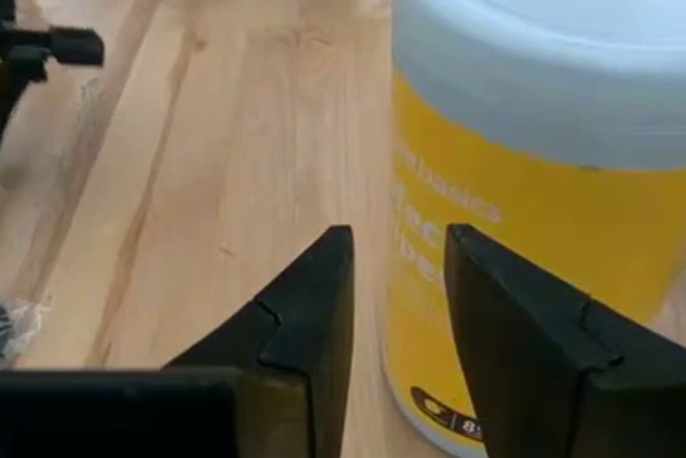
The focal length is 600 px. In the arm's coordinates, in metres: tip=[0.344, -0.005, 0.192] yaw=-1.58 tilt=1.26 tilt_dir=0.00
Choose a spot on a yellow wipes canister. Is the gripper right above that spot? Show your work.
Yellow wipes canister: at (585, 144)
Where the gripper would land: below the image
Offset right in the image ~ 0.045 m
Offset up in the image ~ 0.029 m
Image right, in the arm's axes = (cos(yaw), sin(yaw)) = (cos(-1.58), sin(-1.58)) = (-0.009, -1.000)
Image up, in the arm's axes = (-sin(yaw), cos(yaw)) = (1.000, -0.009)
Move = offset right * image right + offset up * image up = 0.045 * (-0.009, -1.000) + 0.029 * (1.000, -0.009) = (0.029, -0.045) m
New position = tip + move = (0.344, -0.005) + (0.029, -0.045) = (0.373, -0.050) m
Length of the move = sqrt(0.029**2 + (-0.045)**2) = 0.054 m
Lined up (within 0.02 m)? 0.054 >= 0.02, so no
